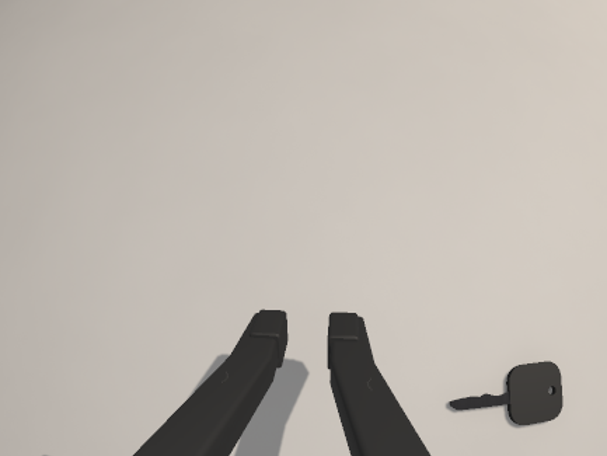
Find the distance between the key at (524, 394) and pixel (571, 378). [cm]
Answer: 2.8
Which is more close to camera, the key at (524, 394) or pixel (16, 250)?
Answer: key at (524, 394)
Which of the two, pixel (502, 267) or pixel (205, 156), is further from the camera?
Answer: pixel (205, 156)
